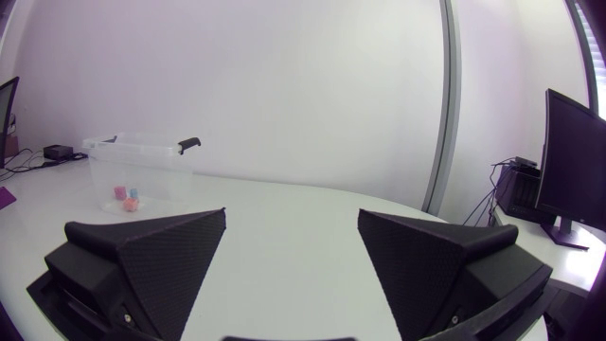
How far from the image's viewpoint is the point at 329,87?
75.7 cm

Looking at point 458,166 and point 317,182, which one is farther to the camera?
point 458,166

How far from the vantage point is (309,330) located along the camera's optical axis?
0.211 meters

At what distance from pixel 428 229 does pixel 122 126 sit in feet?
3.477

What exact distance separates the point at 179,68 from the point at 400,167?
0.988 meters

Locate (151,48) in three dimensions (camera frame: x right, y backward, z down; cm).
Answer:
(-59.9, -66.5, -46.4)

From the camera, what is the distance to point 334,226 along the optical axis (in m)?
0.506

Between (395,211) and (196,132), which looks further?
(196,132)

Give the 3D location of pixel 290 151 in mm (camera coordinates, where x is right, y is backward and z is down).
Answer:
(-16, -799, -32)

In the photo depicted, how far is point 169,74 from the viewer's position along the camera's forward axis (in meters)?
0.700

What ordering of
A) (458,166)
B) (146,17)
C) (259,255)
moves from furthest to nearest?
(458,166)
(146,17)
(259,255)

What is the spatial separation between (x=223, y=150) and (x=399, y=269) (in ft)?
2.547

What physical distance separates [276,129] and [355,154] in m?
0.318

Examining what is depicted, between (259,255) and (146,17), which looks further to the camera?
(146,17)

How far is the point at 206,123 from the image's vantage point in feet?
2.476

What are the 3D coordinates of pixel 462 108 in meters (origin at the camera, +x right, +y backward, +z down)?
(0.858, -0.831, -0.261)

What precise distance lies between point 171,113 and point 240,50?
1.180 ft

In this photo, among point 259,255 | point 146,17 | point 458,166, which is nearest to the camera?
point 259,255

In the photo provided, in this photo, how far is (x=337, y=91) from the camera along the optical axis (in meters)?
0.762

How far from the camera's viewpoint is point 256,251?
374 mm

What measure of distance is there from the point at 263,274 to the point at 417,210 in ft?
1.884

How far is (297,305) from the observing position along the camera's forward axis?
0.835 ft

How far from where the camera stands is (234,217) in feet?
1.620
